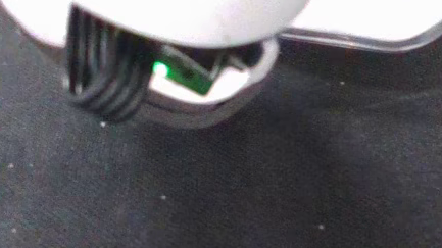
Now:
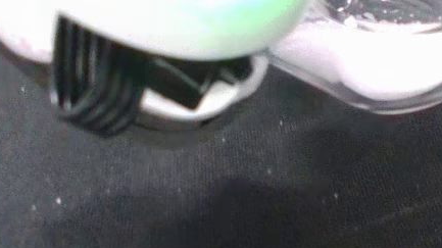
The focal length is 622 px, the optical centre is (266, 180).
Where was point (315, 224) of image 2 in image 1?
[313, 105]
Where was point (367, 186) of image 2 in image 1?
[370, 74]
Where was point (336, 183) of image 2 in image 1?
[340, 69]
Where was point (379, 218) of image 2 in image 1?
[375, 104]
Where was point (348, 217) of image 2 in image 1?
[345, 101]
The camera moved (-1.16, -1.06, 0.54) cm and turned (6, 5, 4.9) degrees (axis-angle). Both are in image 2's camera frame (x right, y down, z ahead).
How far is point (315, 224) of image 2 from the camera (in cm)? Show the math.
In image 1: (313, 105)
Lens distortion: small
Without the rotation = (313, 105) rotated by (-6, -5, -4.9) degrees = (255, 169)
Disparity in x = 255 - 315 = -60 px
Pixels from centre = 255 - 266 = -11 px
Depth = (focal length * move right - pixels from centre * move ahead) / disparity = (622 * (-1.16) - (-11) * 0.54) / (-60) = (-721.52 - (-5.94)) / (-60) = -715.58 / (-60) = 11.9 cm
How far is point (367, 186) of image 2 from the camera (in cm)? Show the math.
In image 1: (370, 74)
Lens distortion: small
Without the rotation = (370, 74) rotated by (-6, -5, -4.9) degrees = (307, 135)
Disparity in x = 307 - 367 = -60 px
Pixels from centre = 307 - 266 = 41 px
Depth = (focal length * move right - pixels from centre * move ahead) / disparity = (622 * (-1.16) - 41 * 0.54) / (-60) = (-721.52 - 22.14) / (-60) = -743.66 / (-60) = 12.4 cm
